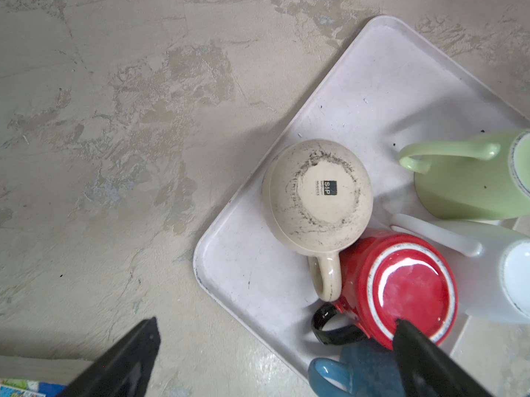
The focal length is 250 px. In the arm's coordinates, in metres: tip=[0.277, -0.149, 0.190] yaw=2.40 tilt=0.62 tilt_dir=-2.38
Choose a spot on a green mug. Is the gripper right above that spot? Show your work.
Green mug: at (495, 176)
Spot straight below the gripper: (265, 245)
Error right in the picture ≈ 0.195 m
Error up in the picture ≈ 0.061 m
Picture right, in the arm's axes = (cos(yaw), sin(yaw)) = (cos(2.40), sin(2.40)) = (-0.737, 0.675)
Picture up, in the arm's axes = (-sin(yaw), cos(yaw)) = (-0.675, -0.737)
Move = error right × picture right + error up × picture up = 0.195 × (-0.737, 0.675) + 0.061 × (-0.675, -0.737) = (-0.185, 0.087) m
Target = tip + move = (0.277, -0.149) + (-0.185, 0.087) = (0.092, -0.062) m
Distance to move = √((-0.185)² + 0.087²) = 0.204 m
Lined up (within 0.02 m)? 0.204 ≥ 0.02, so no
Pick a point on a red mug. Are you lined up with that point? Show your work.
Red mug: at (397, 276)
Spot straight below the gripper: (265, 245)
Error right in the picture ≈ 0.099 m
Error up in the picture ≈ -0.012 m
Picture right, in the arm's axes = (cos(yaw), sin(yaw)) = (cos(2.40), sin(2.40)) = (-0.737, 0.675)
Picture up, in the arm's axes = (-sin(yaw), cos(yaw)) = (-0.675, -0.737)
Move = error right × picture right + error up × picture up = 0.099 × (-0.737, 0.675) + (-0.012) × (-0.675, -0.737) = (-0.065, 0.076) m
Target = tip + move = (0.277, -0.149) + (-0.065, 0.076) = (0.212, -0.073) m
Distance to move = √((-0.065)² + 0.076²) = 0.100 m
Lined up (within 0.02 m)? 0.100 ≥ 0.02, so no
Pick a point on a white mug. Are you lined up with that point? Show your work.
White mug: at (513, 285)
Spot straight below the gripper: (265, 245)
Error right in the picture ≈ 0.174 m
Error up in the picture ≈ -0.015 m
Picture right, in the arm's axes = (cos(yaw), sin(yaw)) = (cos(2.40), sin(2.40)) = (-0.737, 0.675)
Picture up, in the arm's axes = (-sin(yaw), cos(yaw)) = (-0.675, -0.737)
Move = error right × picture right + error up × picture up = 0.174 × (-0.737, 0.675) + (-0.015) × (-0.675, -0.737) = (-0.118, 0.129) m
Target = tip + move = (0.277, -0.149) + (-0.118, 0.129) = (0.159, -0.020) m
Distance to move = √((-0.118)² + 0.129²) = 0.175 m
Lined up (within 0.02 m)? 0.175 ≥ 0.02, so no
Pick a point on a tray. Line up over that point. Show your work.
Tray: at (395, 96)
Spot straight below the gripper: (265, 245)
Error right in the picture ≈ 0.162 m
Error up in the picture ≈ 0.166 m
Picture right, in the arm's axes = (cos(yaw), sin(yaw)) = (cos(2.40), sin(2.40)) = (-0.737, 0.675)
Picture up, in the arm's axes = (-sin(yaw), cos(yaw)) = (-0.675, -0.737)
Move = error right × picture right + error up × picture up = 0.162 × (-0.737, 0.675) + 0.166 × (-0.675, -0.737) = (-0.231, -0.013) m
Target = tip + move = (0.277, -0.149) + (-0.231, -0.013) = (0.046, -0.162) m
Distance to move = √((-0.231)² + (-0.013)²) = 0.231 m
Lined up before the move (within 0.02 m)? 0.231 ≥ 0.02, so no
